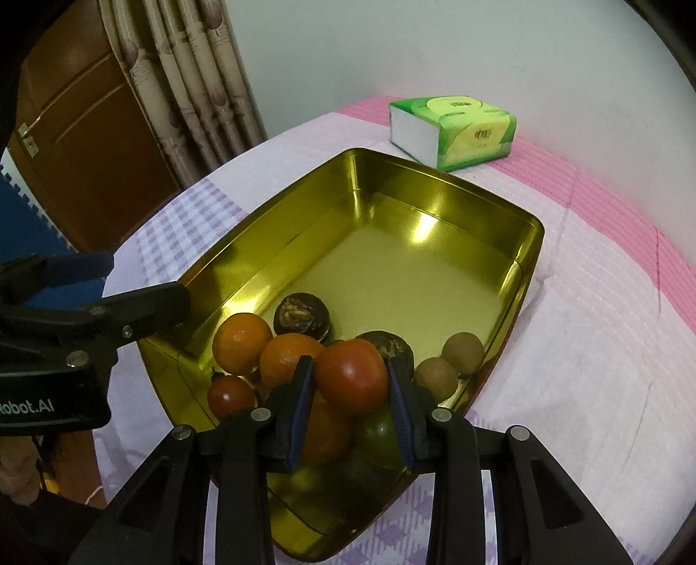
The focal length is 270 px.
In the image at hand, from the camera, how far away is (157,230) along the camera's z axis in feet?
0.928

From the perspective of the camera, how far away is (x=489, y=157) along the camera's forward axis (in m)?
0.263

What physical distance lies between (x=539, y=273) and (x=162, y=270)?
0.359 metres

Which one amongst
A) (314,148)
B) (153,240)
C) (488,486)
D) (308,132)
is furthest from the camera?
(308,132)

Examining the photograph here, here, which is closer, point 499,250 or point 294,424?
point 294,424

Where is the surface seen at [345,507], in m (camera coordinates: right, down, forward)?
(-0.002, 0.117, 0.113)

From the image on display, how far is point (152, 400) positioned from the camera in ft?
0.519

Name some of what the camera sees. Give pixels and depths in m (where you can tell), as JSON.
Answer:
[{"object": "red tomato", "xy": [353, 374], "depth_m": 0.102}, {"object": "green tomato", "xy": [379, 430], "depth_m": 0.110}, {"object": "brown cabinet", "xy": [96, 144]}, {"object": "small tomato", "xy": [231, 393], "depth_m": 0.131}, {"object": "gold metal tray", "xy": [525, 277]}, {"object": "green tissue pack", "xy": [453, 131], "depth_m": 0.216}]

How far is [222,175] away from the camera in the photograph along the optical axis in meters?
0.323

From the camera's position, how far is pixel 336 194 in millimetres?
233

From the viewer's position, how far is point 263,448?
0.065 m

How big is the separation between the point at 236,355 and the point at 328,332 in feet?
0.202

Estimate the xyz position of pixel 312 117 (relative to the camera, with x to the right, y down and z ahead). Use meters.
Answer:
(-0.111, -0.536, 0.674)

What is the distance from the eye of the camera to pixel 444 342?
0.160 metres

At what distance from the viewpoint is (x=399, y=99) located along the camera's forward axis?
42.7cm

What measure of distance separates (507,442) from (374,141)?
14.05 inches

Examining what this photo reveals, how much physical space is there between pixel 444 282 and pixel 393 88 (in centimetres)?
47.8
